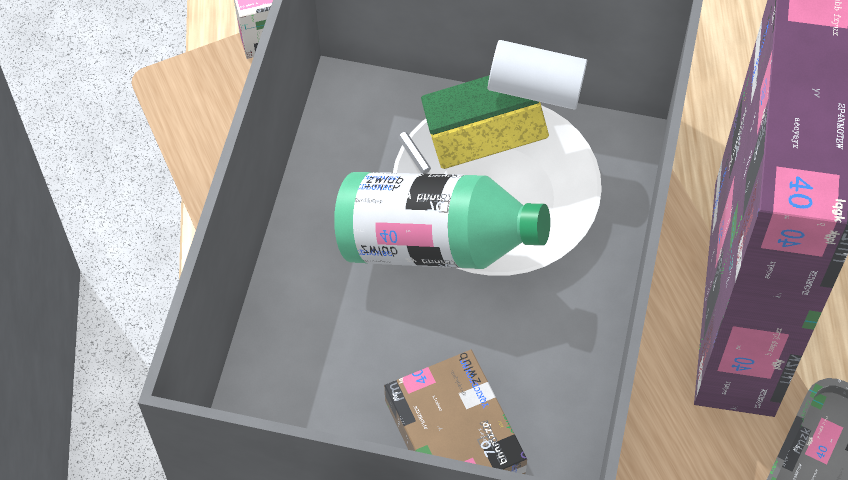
| direct distance the bottle located at (433, 220)–the box located at (454, 415) | 0.14 m |
| camera-to-bottle located at (433, 220) distance | 1.20 m |
| camera-to-cylinder located at (537, 74) distance | 1.23 m |
| the box located at (454, 415) depth value | 1.20 m |
| the sponge located at (480, 122) distance to camera | 1.27 m |
| the point at (451, 414) depth estimate | 1.20 m |
| the point at (492, 46) depth value | 1.32 m |
